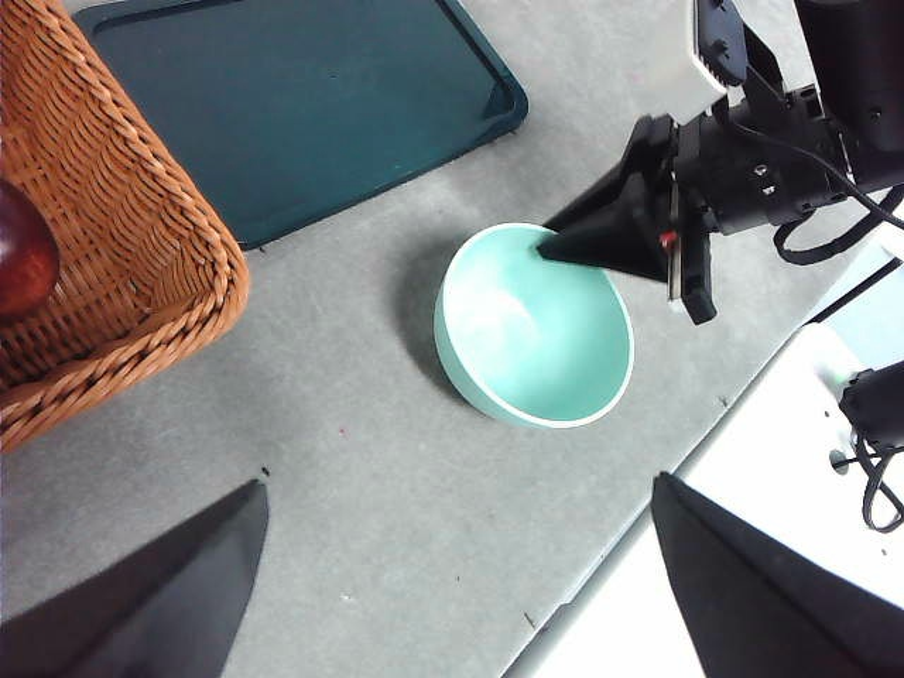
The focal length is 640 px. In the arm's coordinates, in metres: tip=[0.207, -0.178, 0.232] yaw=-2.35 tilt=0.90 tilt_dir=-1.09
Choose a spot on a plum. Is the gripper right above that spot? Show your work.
Plum: at (21, 247)
Going straight down, the gripper lands at: (297, 604)
Gap right in the image ≈ -0.130 m
Gap up in the image ≈ 0.116 m
Image right, in the arm's axes = (cos(yaw), sin(yaw)) = (cos(-2.35), sin(-2.35)) = (-0.703, -0.711)
Image up, in the arm's axes = (-sin(yaw), cos(yaw)) = (0.711, -0.703)
Move = gap right × image right + gap up × image up = -0.130 × (-0.703, -0.711) + 0.116 × (0.711, -0.703) = (0.174, 0.011) m
Goal = tip + move = (0.207, -0.178) + (0.174, 0.011) = (0.381, -0.167) m
Length of the move = √(0.174² + 0.011²) = 0.174 m
Lined up (within 0.02 m)? 0.174 ≥ 0.02, so no
